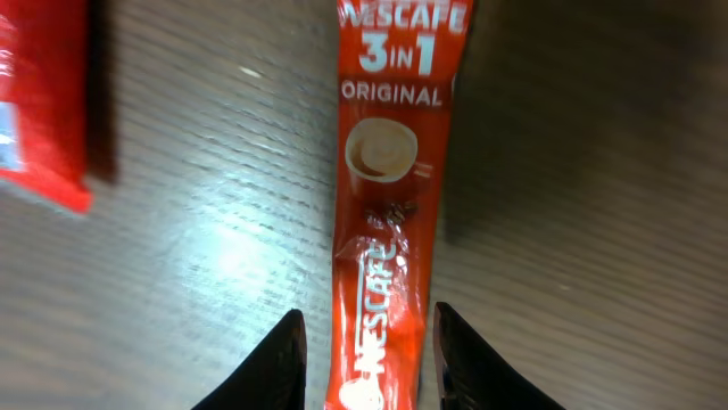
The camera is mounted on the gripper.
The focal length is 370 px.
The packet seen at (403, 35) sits 7.4 centimeters from the gripper's fingertips.
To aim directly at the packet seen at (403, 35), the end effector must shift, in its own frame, up.
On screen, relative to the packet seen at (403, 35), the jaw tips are lower.
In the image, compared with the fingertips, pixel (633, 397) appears lower.
